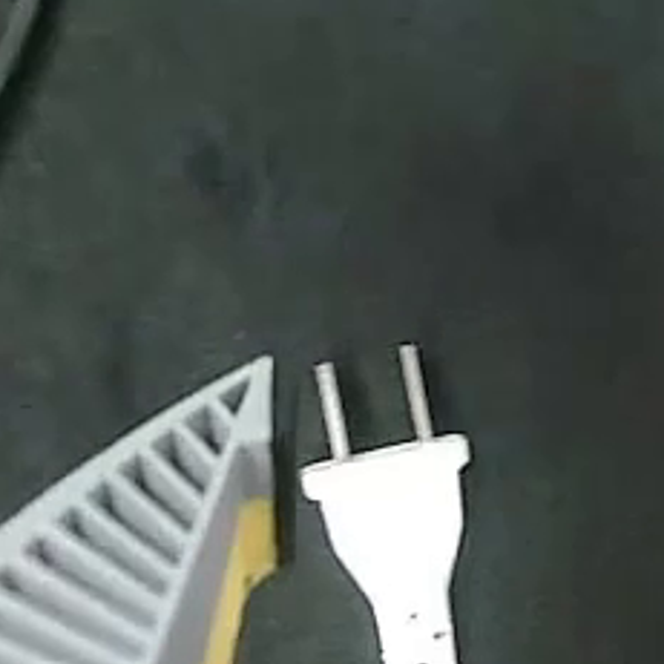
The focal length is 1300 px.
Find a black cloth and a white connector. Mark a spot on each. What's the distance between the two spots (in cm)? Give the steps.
Black cloth: at (360, 102), depth ≈ 20.7 cm
White connector: at (392, 501), depth ≈ 18.8 cm
Gap across the image ≈ 5.9 cm
Depth gap = 20.7 − 18.8 = 1.9 cm
Distance = √(gap across the image² + depth gap²) = √(5.9² + 1.9²) = 6.2 cm
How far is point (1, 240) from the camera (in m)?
0.20
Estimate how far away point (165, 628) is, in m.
0.09
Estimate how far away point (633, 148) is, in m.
0.21
